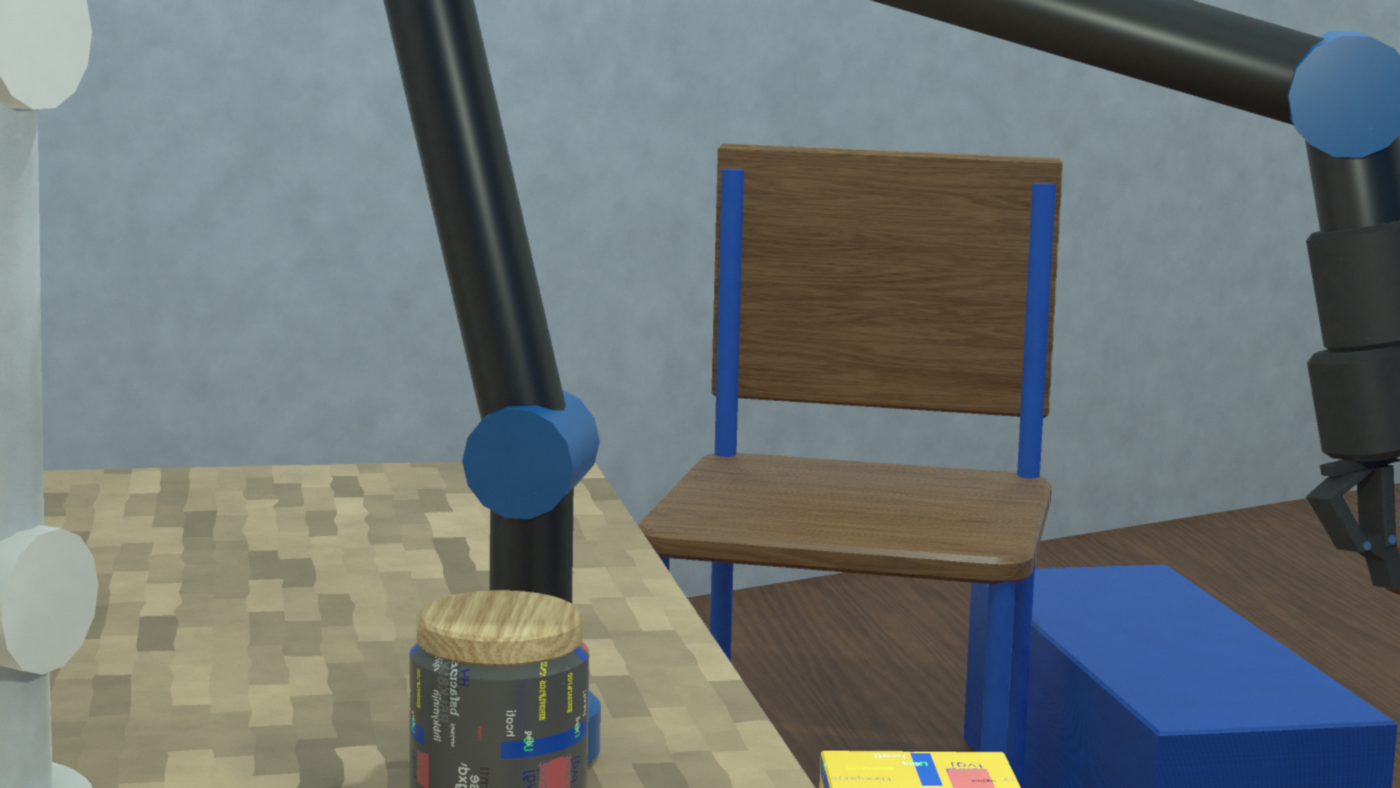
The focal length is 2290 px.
Q: Camera-to-pixel (990, 764) range?
A: 0.79m
Q: From where this photo was taken, how far away is pixel (1239, 126)?
A: 4.39m
Q: How distant is pixel (1331, 241) from the jar at (498, 693)?
A: 0.49m
Q: What's the straight distance from pixel (340, 25) over to pixel (990, 764)?
A: 2.72m
Q: Which is closer to the camera if you compare pixel (340, 25) and pixel (398, 13)?
A: pixel (398, 13)
Q: Say the depth of the jar at (498, 693).
A: 1.09m
Q: How far away from the viewer does pixel (969, 16) sit?
A: 1.20m
